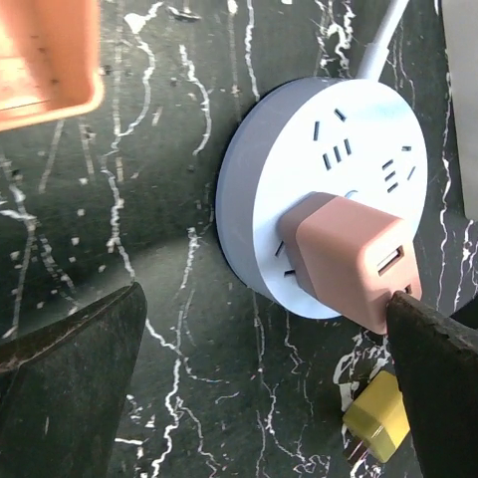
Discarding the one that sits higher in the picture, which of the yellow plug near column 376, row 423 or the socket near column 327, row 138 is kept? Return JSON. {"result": "the yellow plug"}
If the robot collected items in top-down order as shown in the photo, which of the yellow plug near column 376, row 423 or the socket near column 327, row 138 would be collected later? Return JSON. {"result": "the yellow plug"}
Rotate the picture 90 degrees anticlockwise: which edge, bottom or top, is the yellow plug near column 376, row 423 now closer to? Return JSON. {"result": "top"}
